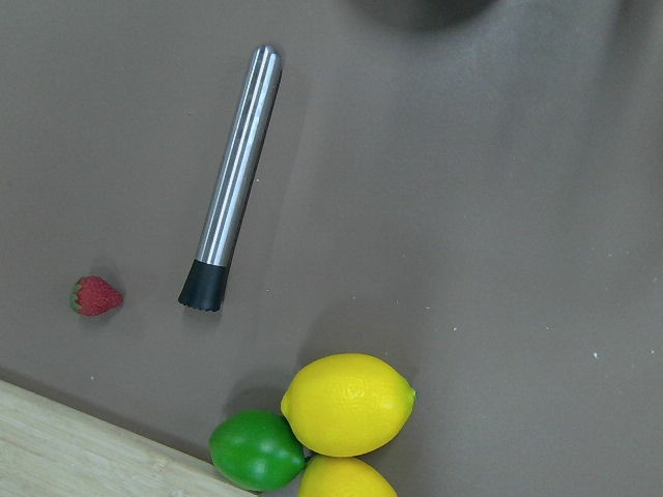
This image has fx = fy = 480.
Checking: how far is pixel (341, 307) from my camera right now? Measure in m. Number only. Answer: 0.368
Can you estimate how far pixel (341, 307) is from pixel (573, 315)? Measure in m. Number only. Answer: 0.166
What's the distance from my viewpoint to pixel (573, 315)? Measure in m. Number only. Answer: 0.339
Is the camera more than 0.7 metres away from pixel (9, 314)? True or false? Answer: false
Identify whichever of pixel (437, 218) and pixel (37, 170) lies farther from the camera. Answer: pixel (37, 170)
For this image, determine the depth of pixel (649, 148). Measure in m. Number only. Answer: 0.332
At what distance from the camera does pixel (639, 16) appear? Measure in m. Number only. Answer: 0.334
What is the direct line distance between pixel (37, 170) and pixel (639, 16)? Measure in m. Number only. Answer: 0.489
